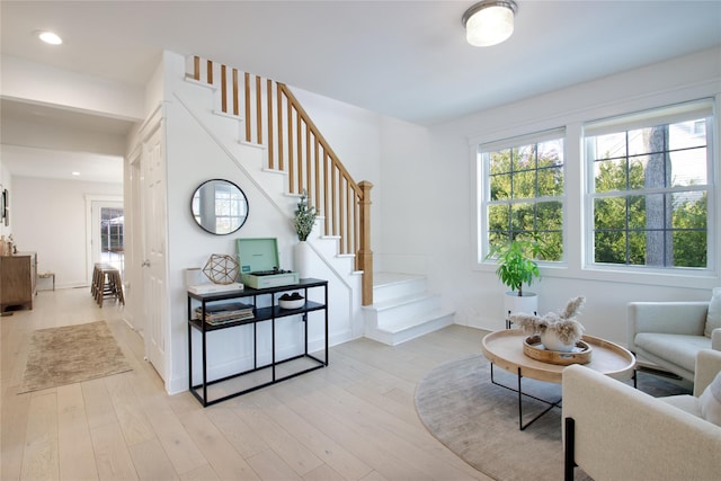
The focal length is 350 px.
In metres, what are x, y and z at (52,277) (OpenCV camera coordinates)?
(-6.62, 0.80, 7.59)

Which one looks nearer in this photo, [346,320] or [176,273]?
[176,273]

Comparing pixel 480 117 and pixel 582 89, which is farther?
pixel 480 117

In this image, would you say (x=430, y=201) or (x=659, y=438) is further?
(x=430, y=201)

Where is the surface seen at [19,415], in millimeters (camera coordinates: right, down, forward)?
(-2239, 1147, 2320)

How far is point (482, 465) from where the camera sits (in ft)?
5.82

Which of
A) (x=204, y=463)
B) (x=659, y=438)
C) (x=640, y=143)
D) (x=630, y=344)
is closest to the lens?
(x=659, y=438)

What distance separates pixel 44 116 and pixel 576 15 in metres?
4.85

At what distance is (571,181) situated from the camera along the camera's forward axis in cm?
355

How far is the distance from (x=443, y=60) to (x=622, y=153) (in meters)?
1.98

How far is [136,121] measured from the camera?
3207mm

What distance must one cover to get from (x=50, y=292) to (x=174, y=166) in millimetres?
7048

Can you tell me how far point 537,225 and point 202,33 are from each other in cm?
362

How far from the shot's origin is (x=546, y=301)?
12.4 feet

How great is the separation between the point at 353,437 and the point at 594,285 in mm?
2796

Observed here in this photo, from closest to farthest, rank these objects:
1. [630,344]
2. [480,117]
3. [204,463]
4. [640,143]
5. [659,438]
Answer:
[659,438] < [204,463] < [630,344] < [640,143] < [480,117]

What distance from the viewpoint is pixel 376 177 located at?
5.56 meters

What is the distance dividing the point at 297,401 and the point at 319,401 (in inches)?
5.9

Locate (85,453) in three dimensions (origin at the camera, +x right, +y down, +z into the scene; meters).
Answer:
(-1.50, 1.16, 1.92)

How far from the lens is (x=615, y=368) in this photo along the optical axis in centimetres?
198

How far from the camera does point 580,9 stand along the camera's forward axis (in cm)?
223

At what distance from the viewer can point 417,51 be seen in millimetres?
2719

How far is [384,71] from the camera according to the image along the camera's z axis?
3.06 m
